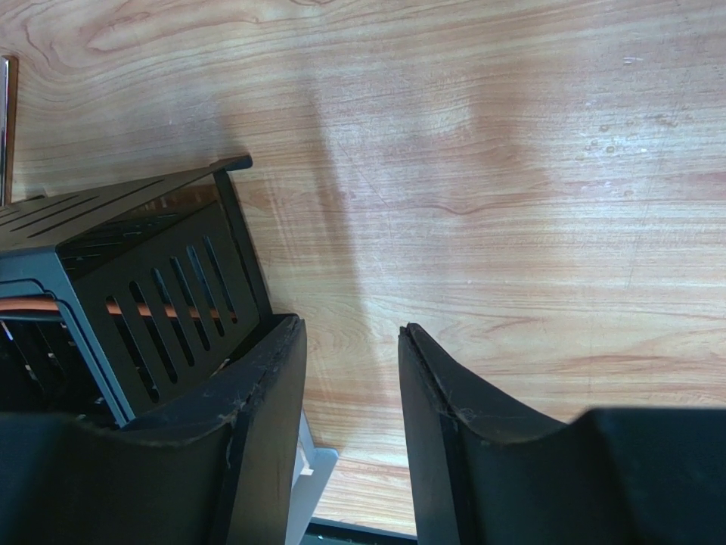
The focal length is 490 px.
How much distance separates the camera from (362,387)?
0.315 metres

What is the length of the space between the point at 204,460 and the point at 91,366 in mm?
149

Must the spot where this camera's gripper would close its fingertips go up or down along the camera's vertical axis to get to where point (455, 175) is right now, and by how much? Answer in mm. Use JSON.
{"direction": "up", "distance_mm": 64}

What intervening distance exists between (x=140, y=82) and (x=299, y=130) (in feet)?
0.321

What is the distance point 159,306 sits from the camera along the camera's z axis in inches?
8.25

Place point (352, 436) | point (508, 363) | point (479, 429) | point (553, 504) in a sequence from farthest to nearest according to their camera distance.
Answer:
point (352, 436), point (508, 363), point (479, 429), point (553, 504)

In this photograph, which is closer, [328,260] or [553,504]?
[553,504]

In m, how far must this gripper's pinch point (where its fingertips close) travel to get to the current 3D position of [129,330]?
0.100

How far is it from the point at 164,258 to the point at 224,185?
7.1 cm

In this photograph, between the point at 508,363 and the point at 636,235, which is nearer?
the point at 636,235

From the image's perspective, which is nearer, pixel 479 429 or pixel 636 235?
pixel 479 429

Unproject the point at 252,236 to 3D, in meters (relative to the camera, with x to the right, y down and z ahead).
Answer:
(-0.066, -0.021, 0.289)

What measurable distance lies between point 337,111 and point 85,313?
147 millimetres

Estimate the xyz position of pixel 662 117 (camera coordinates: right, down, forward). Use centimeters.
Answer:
(12.4, -6.4, 20.2)

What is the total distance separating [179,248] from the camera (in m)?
0.225

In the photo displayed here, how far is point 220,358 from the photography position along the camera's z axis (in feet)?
0.808

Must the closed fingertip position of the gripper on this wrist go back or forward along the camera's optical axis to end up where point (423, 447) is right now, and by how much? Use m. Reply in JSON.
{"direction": "back", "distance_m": 0.065}

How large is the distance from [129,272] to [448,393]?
15.5cm

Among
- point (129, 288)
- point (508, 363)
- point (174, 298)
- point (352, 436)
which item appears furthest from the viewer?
point (352, 436)

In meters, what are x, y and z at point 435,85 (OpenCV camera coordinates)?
(0.033, -0.085, 0.223)

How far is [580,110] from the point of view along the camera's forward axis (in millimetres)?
210

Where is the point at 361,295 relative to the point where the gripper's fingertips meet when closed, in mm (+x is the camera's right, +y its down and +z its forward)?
(3, -3, 135)

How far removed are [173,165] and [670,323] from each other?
0.916ft

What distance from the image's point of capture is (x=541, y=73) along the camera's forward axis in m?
0.208

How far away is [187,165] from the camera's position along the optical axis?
28.2 centimetres

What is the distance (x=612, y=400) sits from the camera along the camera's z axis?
26.5cm

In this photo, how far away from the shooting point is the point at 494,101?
218 millimetres
